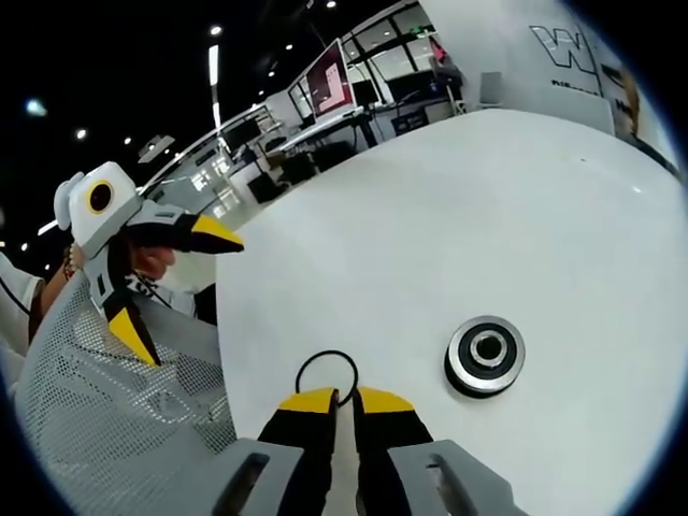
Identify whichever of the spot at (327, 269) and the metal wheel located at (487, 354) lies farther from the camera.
the spot at (327, 269)
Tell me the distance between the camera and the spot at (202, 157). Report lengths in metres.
3.830 metres
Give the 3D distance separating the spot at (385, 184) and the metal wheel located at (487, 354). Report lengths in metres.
0.292 metres
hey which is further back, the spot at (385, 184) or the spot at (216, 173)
the spot at (216, 173)
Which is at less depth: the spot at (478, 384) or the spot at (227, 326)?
the spot at (478, 384)
